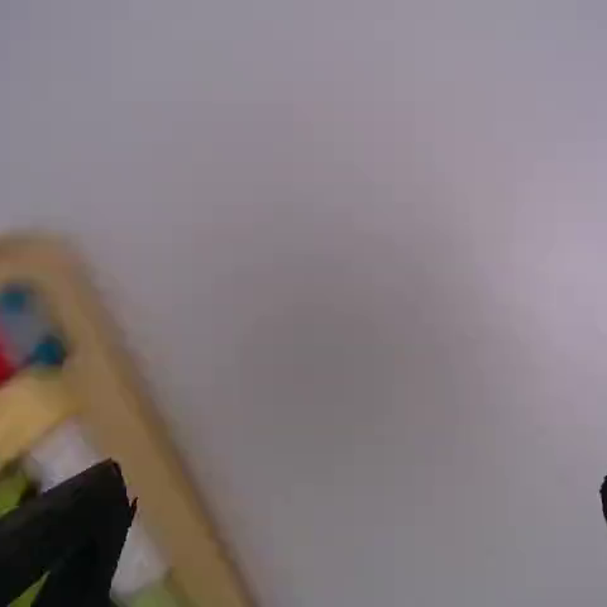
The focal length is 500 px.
the pale yellow block at pixel (29, 405) observed depth	26 centimetres
fingertip-to-pale yellow block at pixel (29, 405) lateral offset	left by 18 centimetres
